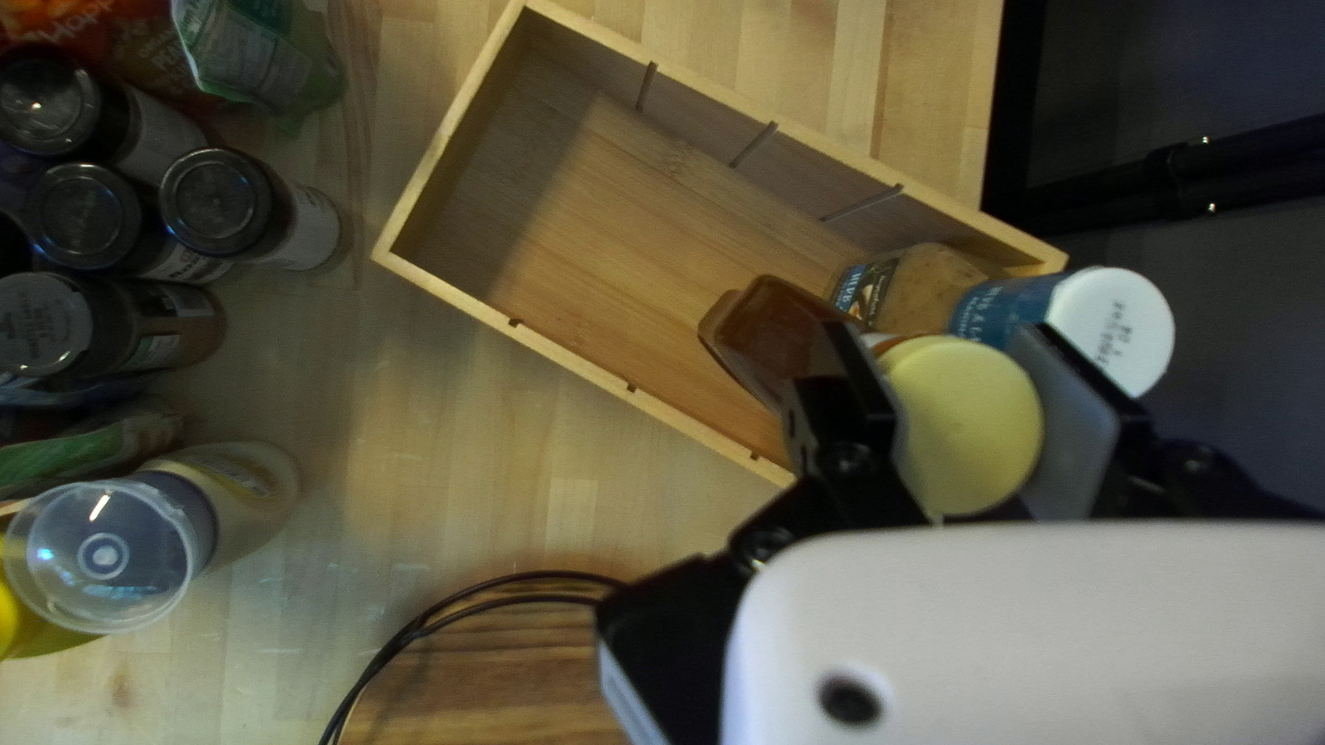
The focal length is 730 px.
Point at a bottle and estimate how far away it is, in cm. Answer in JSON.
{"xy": [94, 226], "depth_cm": 28.3}
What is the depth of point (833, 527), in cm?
10.5
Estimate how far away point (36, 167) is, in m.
0.287
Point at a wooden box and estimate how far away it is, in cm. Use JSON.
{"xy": [614, 190], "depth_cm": 40.2}
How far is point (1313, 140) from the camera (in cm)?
40.4
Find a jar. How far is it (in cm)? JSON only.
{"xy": [250, 218], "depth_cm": 28.9}
